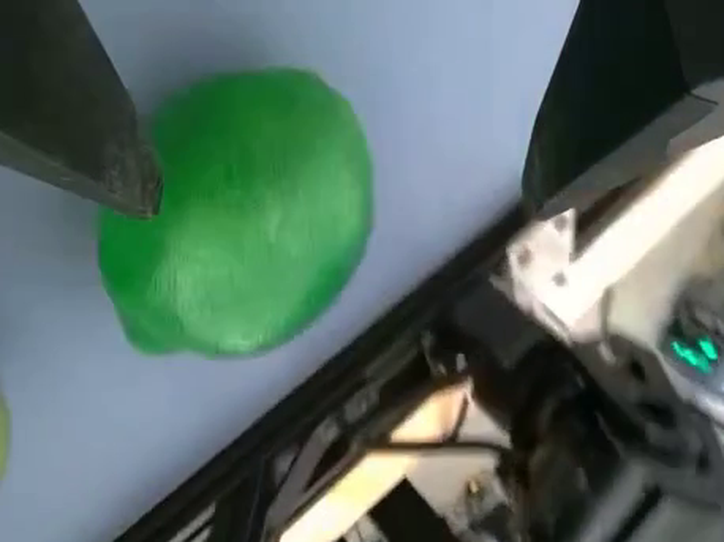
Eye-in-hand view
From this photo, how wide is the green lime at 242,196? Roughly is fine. Approximately 0.07 meters
